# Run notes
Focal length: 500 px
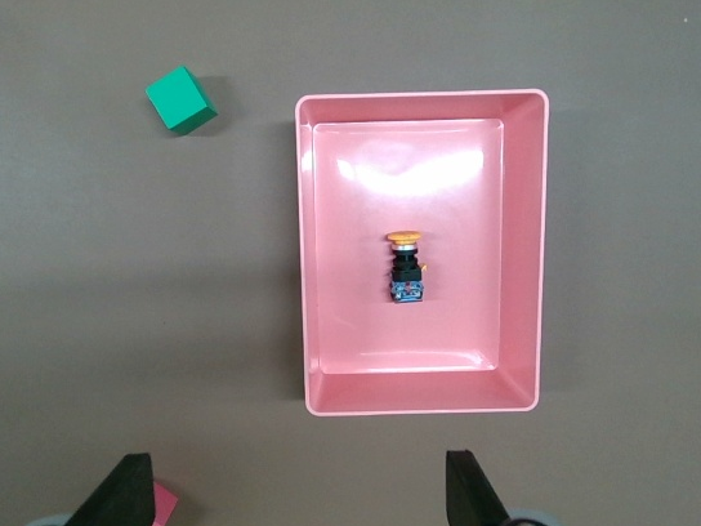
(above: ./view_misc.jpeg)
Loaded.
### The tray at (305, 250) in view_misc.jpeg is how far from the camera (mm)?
513 mm

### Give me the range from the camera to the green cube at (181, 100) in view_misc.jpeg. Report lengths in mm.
523 mm

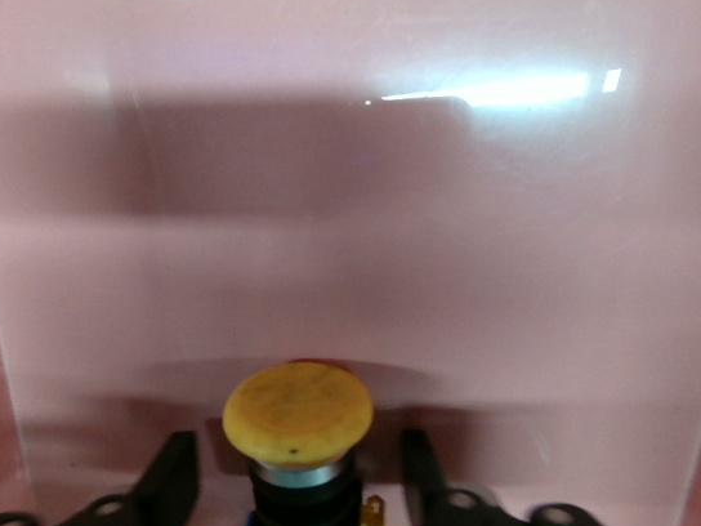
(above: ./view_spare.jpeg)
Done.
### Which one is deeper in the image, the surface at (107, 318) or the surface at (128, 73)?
the surface at (107, 318)

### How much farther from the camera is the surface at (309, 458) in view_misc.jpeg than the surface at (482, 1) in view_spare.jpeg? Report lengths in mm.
504 mm

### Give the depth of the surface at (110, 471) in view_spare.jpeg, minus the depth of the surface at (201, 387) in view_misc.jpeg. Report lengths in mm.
-443 mm

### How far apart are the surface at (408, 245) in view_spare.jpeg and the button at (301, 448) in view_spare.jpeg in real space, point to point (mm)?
61 mm

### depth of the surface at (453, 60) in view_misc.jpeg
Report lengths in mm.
566 mm

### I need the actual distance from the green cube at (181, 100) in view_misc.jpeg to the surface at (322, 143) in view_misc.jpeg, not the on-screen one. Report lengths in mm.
160 mm

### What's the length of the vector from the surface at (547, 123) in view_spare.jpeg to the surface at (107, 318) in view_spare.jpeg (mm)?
138 mm

